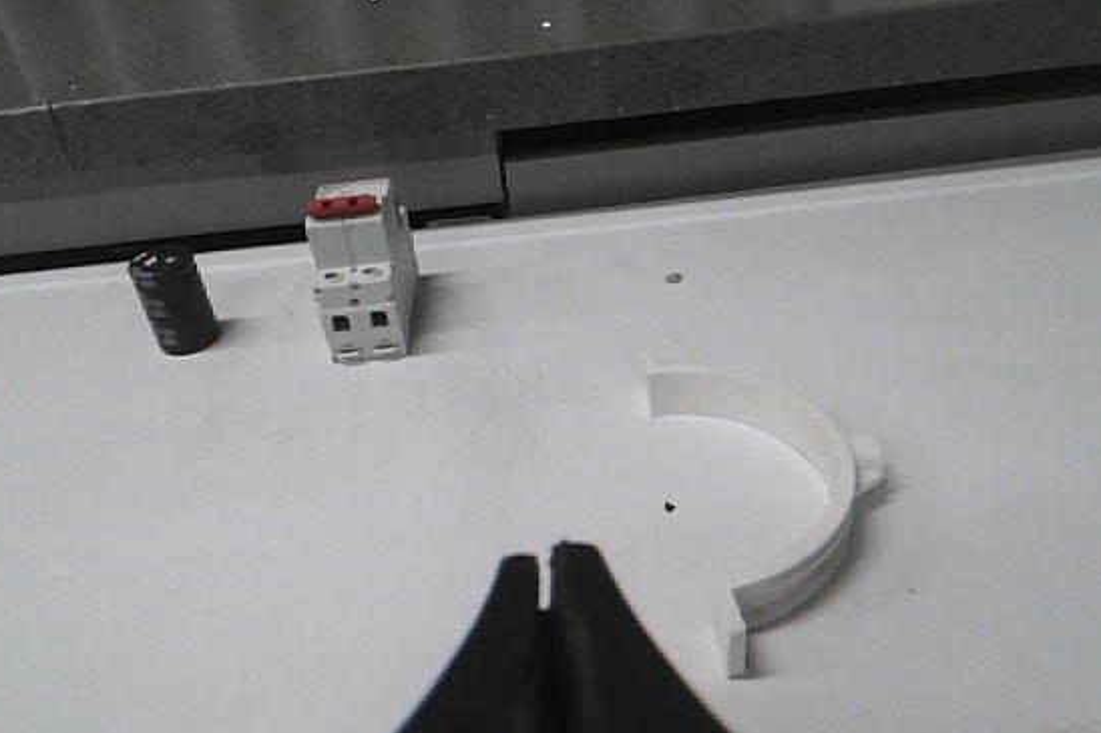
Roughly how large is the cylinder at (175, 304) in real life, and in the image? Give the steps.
True size ~ 5.3 cm
Endpoints: (155, 248), (192, 351)
Apparent size = sqrt((192 - 155)**2 + (351 - 248)**2) = 109 px
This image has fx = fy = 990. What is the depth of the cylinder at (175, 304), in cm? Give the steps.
Distance = focal length * true size / apparent size = 990 * 5.3 / 109 = 48.1 cm
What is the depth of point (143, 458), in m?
0.420
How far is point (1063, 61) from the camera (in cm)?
51.2
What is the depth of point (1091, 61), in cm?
51.2
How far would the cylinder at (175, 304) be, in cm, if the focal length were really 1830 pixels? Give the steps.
Distance = focal length * true size / apparent size = 1830 * 5.3 / 109 = 89.0 cm
